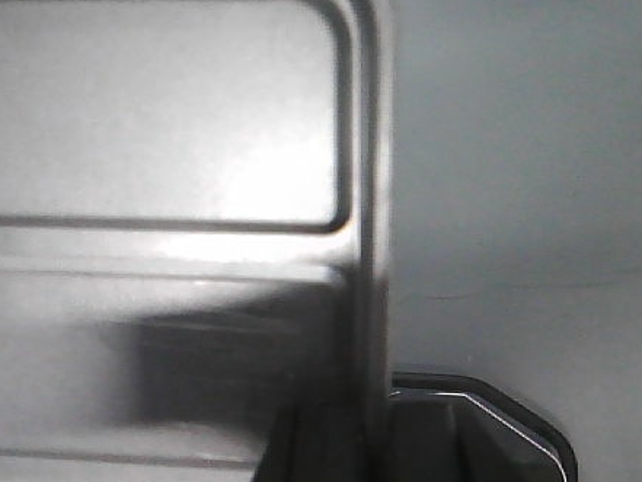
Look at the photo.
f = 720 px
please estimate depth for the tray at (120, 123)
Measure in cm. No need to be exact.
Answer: 13 cm
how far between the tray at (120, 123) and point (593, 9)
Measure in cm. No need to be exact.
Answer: 93 cm
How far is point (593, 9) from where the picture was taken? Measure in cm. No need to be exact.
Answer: 93 cm
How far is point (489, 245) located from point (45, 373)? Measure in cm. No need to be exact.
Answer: 82 cm
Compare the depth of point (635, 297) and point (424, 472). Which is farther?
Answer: point (635, 297)
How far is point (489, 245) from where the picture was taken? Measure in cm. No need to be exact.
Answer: 92 cm
